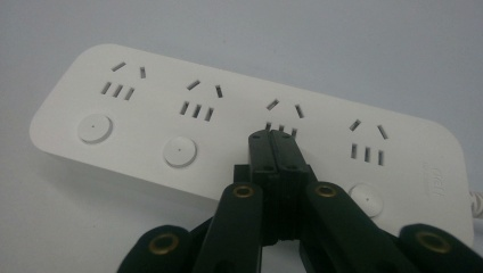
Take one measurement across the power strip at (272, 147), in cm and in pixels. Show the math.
Real size ~ 19.8 cm
Edge pixels: (50, 94), (467, 195)
Size in the image = sqrt((467 - 50)**2 + (195 - 94)**2) = 429 px
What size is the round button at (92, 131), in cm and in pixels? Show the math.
Real size ~ 1.4 cm
Edge pixels: (83, 141), (106, 117)
Size in the image = sqrt((106 - 83)**2 + (141 - 117)**2) = 33 px
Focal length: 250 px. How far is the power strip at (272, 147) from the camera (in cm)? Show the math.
Distance = focal length * real size / size in the image = 250 * 19.8 / 429 = 11.5 cm
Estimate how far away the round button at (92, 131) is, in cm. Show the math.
Distance = focal length * real size / size in the image = 250 * 1.4 / 33 = 10.6 cm
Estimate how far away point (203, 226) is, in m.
0.072
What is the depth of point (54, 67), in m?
0.164
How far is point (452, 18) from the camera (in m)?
0.208
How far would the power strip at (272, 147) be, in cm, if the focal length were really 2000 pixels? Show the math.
Distance = focal length * real size / size in the image = 2000 * 19.8 / 429 = 92.3 cm
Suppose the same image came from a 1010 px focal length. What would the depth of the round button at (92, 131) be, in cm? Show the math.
Distance = focal length * real size / size in the image = 1010 * 1.4 / 33 = 42.8 cm
